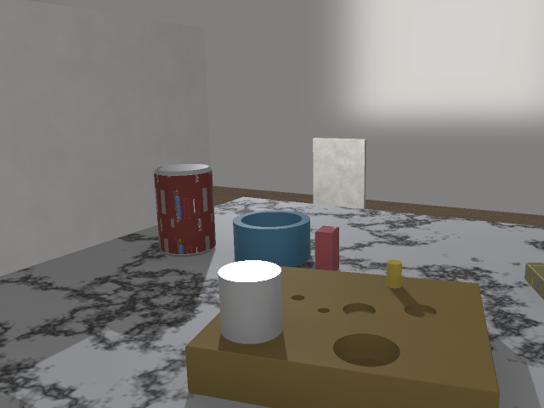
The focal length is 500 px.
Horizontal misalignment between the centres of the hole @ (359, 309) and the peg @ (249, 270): 86 mm
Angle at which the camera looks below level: 12°
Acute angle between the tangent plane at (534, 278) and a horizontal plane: 89°
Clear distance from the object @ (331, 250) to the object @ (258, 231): 26 mm
